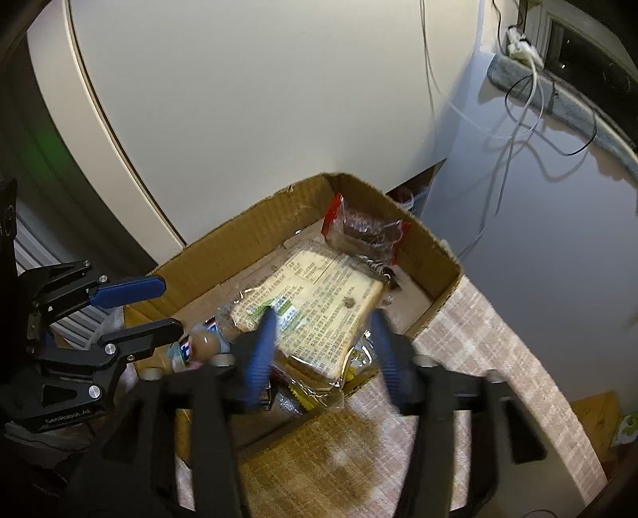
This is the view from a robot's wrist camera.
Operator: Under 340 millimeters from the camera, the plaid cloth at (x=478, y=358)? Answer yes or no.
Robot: Yes.
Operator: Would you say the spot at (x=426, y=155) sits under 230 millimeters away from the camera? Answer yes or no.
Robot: No.
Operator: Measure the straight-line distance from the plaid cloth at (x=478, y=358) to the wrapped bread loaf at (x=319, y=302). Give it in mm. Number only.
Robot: 169
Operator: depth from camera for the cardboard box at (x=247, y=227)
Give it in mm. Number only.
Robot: 228
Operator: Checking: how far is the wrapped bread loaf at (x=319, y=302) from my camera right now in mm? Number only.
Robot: 160
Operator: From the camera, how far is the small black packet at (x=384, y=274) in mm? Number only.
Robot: 211
